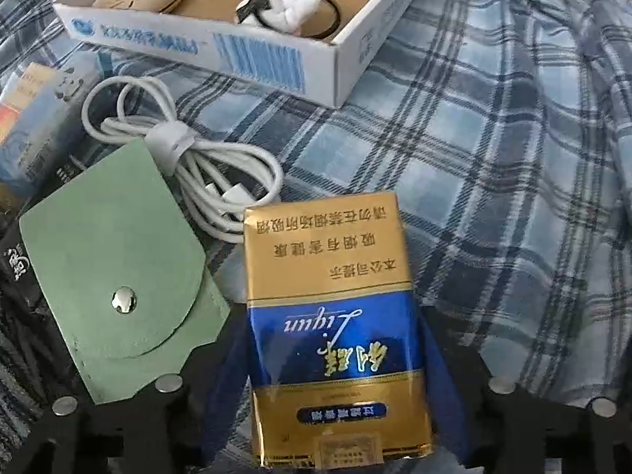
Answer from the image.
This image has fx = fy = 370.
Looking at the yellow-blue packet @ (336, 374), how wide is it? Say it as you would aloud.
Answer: five centimetres
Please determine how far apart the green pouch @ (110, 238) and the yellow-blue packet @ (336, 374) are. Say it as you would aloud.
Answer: ten centimetres
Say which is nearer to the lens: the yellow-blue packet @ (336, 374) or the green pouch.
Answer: the yellow-blue packet
